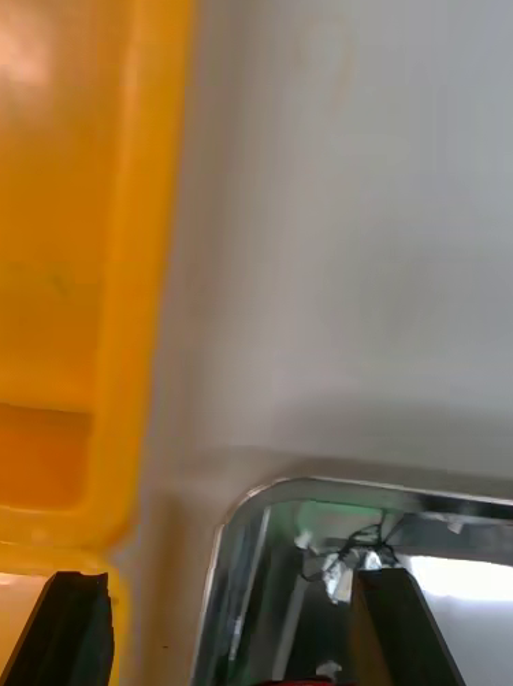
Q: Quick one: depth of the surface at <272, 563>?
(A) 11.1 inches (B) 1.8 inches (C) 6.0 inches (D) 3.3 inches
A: A
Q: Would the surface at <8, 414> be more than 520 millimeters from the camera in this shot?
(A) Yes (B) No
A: B
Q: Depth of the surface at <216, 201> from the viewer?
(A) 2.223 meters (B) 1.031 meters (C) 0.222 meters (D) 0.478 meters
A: C
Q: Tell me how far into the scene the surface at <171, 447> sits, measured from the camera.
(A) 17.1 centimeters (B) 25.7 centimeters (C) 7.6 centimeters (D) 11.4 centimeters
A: B
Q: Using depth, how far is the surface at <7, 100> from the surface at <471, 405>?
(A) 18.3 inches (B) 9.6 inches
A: B
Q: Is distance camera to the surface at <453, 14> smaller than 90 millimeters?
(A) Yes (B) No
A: B
